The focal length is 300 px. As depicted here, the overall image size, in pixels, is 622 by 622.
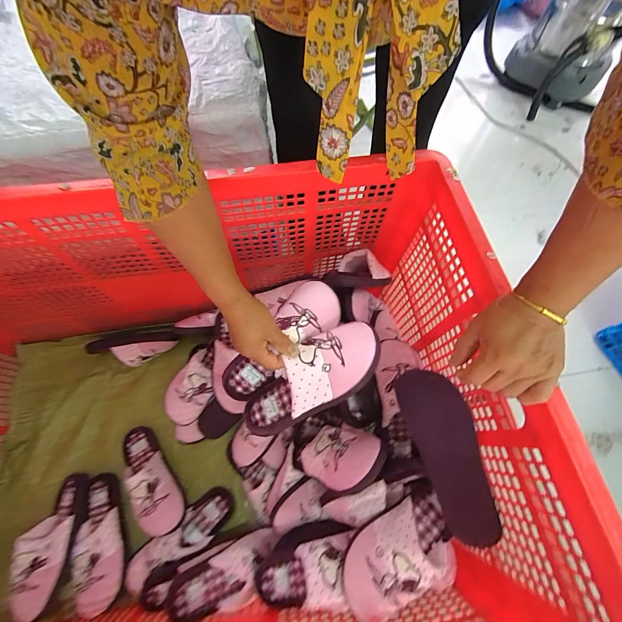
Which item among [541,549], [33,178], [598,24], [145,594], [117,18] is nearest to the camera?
[117,18]

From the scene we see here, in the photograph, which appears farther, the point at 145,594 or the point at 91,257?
the point at 145,594

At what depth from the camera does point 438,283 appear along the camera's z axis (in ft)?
1.686

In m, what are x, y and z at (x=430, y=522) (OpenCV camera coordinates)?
(0.192, 0.337, 0.502)

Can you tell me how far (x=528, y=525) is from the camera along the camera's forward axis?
1.294ft

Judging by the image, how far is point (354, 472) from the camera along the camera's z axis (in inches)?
19.61

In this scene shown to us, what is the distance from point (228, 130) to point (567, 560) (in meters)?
0.760

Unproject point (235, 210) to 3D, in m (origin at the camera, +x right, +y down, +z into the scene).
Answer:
(-0.123, -0.165, 0.491)

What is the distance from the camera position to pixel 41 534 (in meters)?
0.654

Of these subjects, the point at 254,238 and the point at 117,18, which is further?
the point at 254,238

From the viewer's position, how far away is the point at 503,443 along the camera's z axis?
16.33 inches

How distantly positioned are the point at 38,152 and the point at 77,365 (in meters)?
0.571

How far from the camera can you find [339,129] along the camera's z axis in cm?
24.1

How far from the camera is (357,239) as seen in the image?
0.639 m

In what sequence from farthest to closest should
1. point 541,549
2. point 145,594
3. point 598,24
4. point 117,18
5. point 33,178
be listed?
1. point 598,24
2. point 145,594
3. point 33,178
4. point 541,549
5. point 117,18

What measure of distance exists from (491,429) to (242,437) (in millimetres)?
491

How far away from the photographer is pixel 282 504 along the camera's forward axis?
624mm

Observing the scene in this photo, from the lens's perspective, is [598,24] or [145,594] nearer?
[145,594]

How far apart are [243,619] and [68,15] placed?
83.0cm

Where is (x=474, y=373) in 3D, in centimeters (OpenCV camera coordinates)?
(18.6, 7.0, 34.8)

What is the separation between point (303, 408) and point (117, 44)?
431 millimetres

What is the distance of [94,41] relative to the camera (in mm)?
198

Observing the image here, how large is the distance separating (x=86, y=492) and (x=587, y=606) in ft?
2.858
